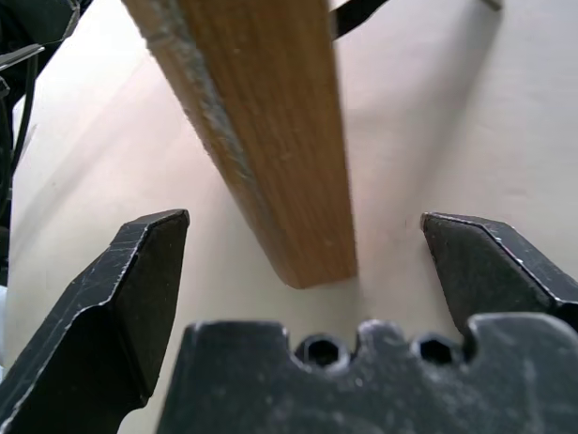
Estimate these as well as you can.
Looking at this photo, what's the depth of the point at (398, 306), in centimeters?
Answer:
I'd estimate 10.5 centimeters.
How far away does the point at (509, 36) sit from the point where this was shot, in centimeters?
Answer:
About 13.3 centimeters from the camera.
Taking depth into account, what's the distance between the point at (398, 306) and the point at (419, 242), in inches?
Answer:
roughly 0.8 inches
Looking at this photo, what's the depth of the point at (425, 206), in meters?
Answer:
Close to 0.114 meters.
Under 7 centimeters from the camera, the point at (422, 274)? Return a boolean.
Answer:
False
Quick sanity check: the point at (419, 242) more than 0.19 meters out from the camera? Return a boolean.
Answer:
False
